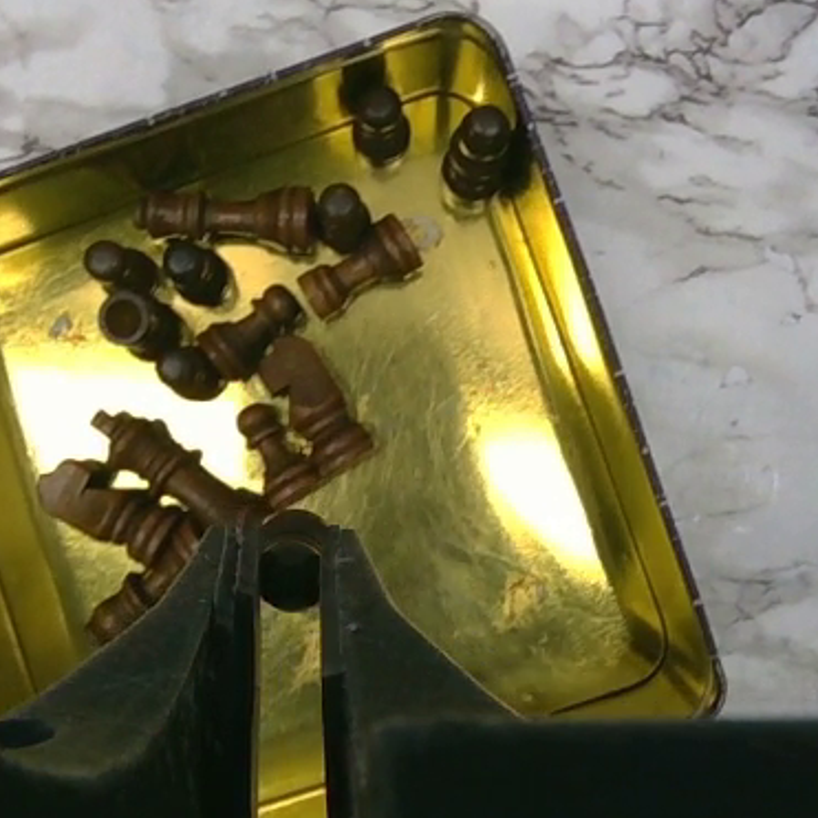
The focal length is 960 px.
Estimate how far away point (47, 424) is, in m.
0.270
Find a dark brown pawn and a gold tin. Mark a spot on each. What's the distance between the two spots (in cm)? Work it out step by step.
Dark brown pawn: at (382, 263), depth ≈ 24.9 cm
Gold tin: at (499, 506), depth ≈ 25.9 cm
Gap in the image plane ≈ 7.1 cm
Depth gap = 25.9 - 24.9 = 1.0 cm
Straight-line distance = √(gap in the image plane² + depth gap²) = √(7.1² + 1.0²) = 7.2 cm
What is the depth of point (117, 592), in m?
0.258
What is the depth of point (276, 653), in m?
0.264
